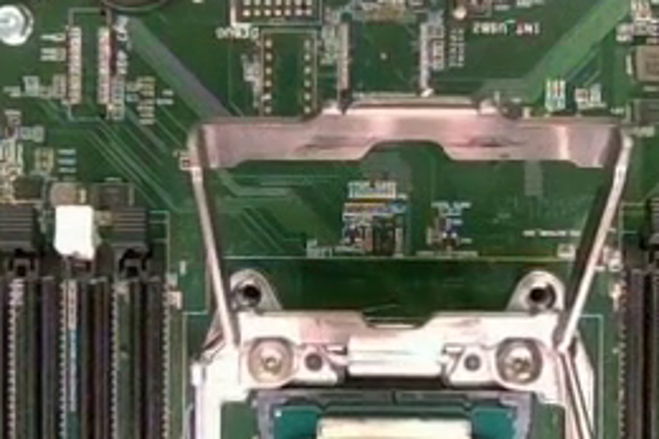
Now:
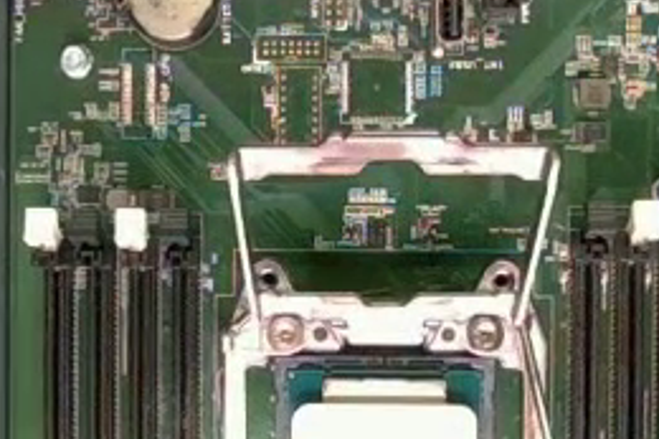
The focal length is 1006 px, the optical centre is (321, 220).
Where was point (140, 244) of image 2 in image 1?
[88, 251]
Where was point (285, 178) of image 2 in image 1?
[267, 166]
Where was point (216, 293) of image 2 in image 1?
[185, 311]
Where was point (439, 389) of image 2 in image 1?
[462, 431]
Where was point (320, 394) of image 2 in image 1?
[314, 437]
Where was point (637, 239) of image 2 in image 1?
out of view
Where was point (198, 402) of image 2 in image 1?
out of view
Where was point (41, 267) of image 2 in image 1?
out of view
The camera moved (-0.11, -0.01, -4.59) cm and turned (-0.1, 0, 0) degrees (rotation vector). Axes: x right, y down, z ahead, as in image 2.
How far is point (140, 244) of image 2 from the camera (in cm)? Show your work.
Same point in image 1: (88, 251)
Lens distortion: small
Corrected for the turn = (88, 251) rotated by (0.1, 0, 0) degrees = (88, 249)
Disparity in x = 88 - 140 = -52 px
Pixels from centre = 88 - 321 = -233 px
Depth = (focal length * move right - pixels from centre * move ahead) / disparity = (1006 * (-0.11) - (-233) * (-4.59)) / (-52) = (-110.66 - 1069.47) / (-52) = -1180.13 / (-52) = 22.7 cm
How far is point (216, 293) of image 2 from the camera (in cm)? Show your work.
Same point in image 1: (185, 311)
Lens distortion: small
Corrected for the turn = (185, 311) rotated by (0.1, 0, 0) degrees = (185, 309)
Disparity in x = 185 - 216 = -31 px
Pixels from centre = 185 - 321 = -136 px
Depth = (focal length * move right - pixels from centre * move ahead) / disparity = (1006 * (-0.11) - (-136) * (-4.59)) / (-31) = (-110.66 - 624.24) / (-31) = -734.9 / (-31) = 23.7 cm
